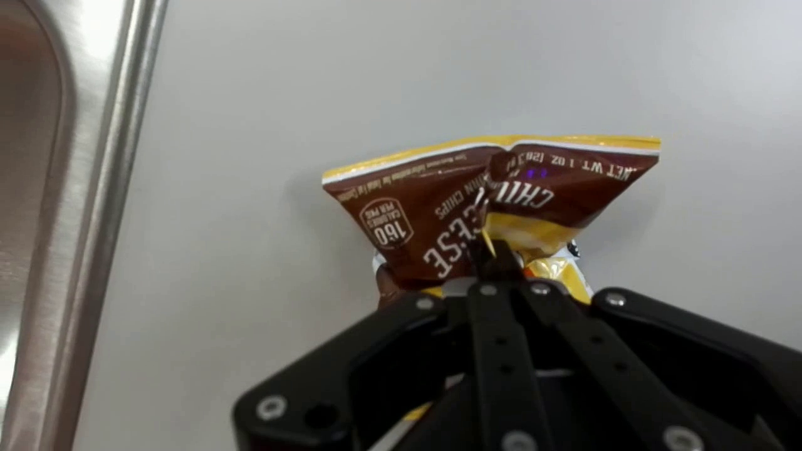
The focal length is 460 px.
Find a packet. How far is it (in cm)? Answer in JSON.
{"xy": [407, 200], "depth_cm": 15.6}
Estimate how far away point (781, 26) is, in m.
0.19
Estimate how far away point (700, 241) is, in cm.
20.8
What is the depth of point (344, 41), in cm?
19.0
